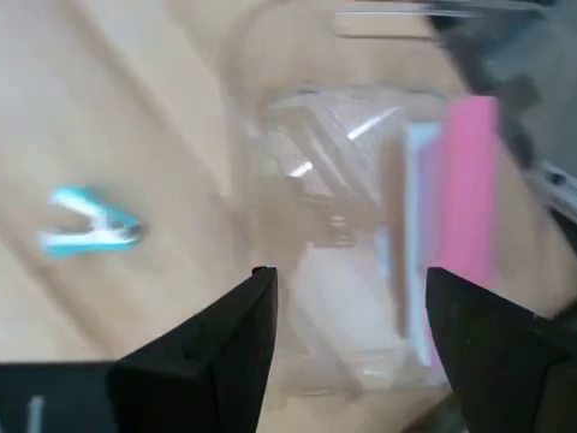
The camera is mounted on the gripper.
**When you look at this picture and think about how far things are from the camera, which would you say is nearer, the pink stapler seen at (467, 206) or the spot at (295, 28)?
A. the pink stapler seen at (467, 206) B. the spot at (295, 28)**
A. the pink stapler seen at (467, 206)

